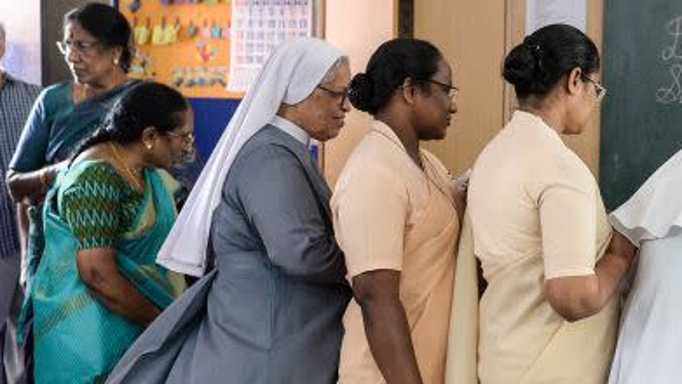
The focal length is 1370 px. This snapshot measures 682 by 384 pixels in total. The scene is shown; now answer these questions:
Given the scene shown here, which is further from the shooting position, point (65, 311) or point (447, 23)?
point (447, 23)

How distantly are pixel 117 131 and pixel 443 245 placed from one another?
1058mm

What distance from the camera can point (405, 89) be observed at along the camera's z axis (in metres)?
2.94

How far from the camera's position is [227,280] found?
3.09m

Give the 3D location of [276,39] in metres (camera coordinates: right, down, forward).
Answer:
(-0.29, -0.69, 6.37)

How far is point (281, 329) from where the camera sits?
9.95ft

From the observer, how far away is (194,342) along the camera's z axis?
319 centimetres

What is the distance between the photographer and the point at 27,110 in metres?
5.54

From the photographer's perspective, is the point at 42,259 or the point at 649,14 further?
the point at 649,14

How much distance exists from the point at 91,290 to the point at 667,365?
5.25 feet

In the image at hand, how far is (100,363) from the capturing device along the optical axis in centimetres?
362

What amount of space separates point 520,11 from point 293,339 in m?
2.35

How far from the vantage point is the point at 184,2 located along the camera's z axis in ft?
21.8

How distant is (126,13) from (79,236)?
342 cm

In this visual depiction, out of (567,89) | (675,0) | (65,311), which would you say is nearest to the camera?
(567,89)

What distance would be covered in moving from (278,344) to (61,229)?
0.86 metres

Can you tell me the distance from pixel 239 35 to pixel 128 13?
2.14 ft

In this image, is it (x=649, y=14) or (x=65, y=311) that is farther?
(x=649, y=14)

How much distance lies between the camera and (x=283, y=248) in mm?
2950

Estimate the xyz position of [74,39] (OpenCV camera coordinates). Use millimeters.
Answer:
(-878, -503, 4749)

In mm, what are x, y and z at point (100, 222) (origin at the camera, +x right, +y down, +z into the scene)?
(-599, 80, 3550)

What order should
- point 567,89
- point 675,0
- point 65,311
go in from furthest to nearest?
point 675,0, point 65,311, point 567,89

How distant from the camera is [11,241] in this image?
5.43 metres
